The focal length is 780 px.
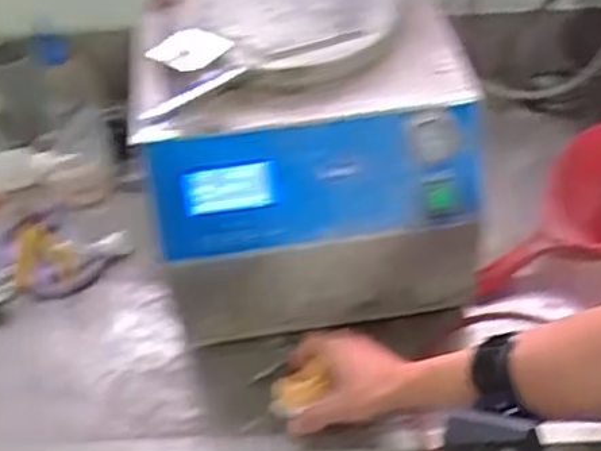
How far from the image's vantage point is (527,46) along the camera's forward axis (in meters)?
1.02

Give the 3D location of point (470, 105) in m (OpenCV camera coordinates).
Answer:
(0.155, -0.109, 0.707)

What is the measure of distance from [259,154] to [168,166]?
0.274 ft

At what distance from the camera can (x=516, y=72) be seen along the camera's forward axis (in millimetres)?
1015

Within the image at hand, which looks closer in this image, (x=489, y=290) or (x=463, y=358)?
(x=463, y=358)

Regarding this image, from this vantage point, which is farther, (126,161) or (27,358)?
(27,358)

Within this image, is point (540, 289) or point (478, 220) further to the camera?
point (540, 289)

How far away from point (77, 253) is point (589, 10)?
0.72 m

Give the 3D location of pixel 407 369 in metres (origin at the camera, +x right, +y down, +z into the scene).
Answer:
(0.085, 0.115, 0.613)

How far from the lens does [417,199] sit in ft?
2.34

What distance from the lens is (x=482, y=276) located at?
0.83 m

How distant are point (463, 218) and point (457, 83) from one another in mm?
126

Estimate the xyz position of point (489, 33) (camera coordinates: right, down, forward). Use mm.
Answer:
(246, -249, 1010)

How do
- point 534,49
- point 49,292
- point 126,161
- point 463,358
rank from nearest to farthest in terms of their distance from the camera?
point 463,358 → point 126,161 → point 49,292 → point 534,49

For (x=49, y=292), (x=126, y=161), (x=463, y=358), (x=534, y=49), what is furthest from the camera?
(x=534, y=49)

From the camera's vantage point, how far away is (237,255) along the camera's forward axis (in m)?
0.72

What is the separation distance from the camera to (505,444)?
52.2 centimetres

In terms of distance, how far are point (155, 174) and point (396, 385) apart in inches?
11.21

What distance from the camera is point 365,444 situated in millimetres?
714

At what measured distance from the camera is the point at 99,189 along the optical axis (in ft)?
2.37

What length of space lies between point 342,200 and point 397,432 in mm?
222

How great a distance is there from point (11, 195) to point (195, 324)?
26.9 cm

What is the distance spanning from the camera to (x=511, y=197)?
3.162 ft
